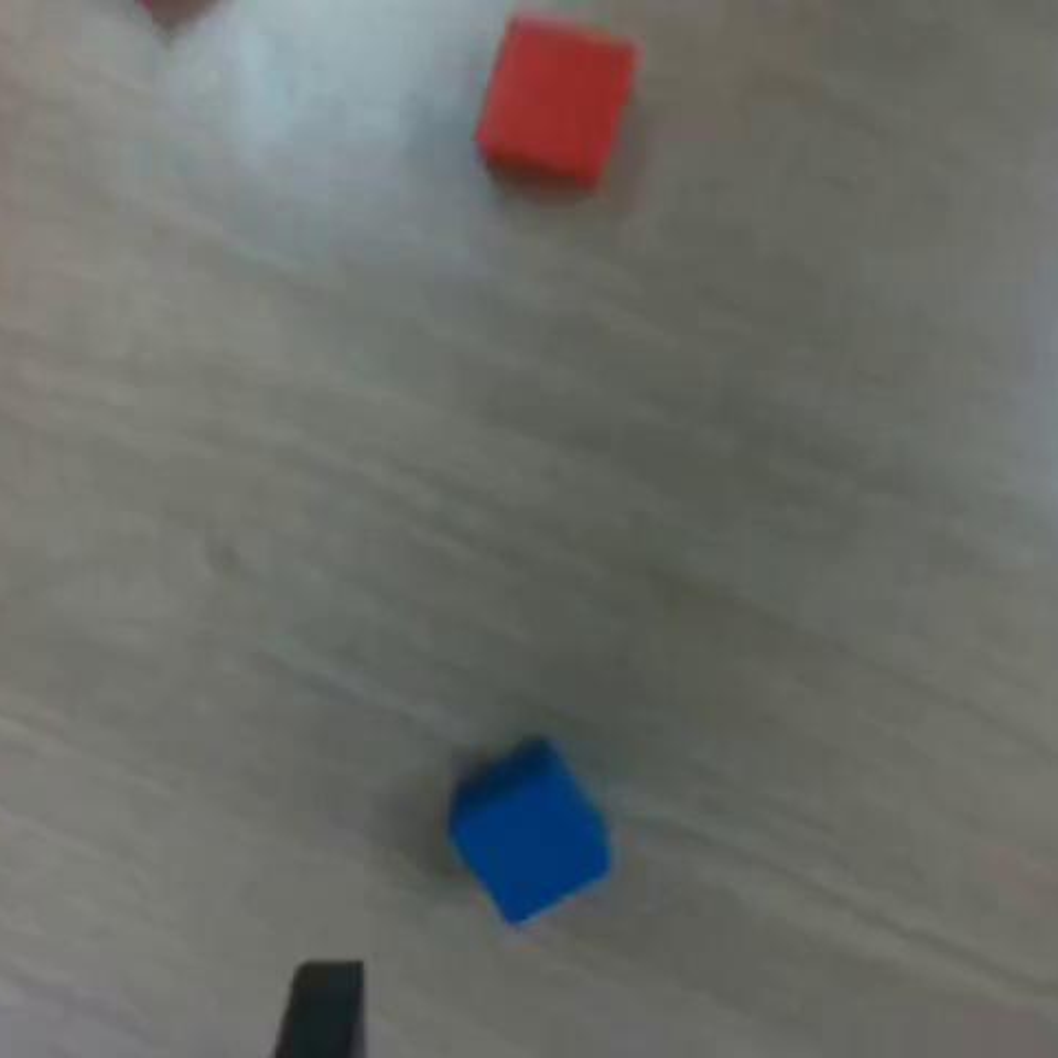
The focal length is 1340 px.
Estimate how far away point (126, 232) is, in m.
0.29
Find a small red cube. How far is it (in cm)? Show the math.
Location: (560, 82)
Endpoints: (492, 81), (618, 120)
Size in pixels = sqrt((618 - 492)^2 + (120 - 81)^2) = 132 px
Actual size ≈ 2.5 cm
Depth = focal length * actual size / size in pixels = 1340 * 2.5 / 132 = 25.4 cm
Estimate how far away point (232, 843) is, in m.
0.31
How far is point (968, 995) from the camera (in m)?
0.30
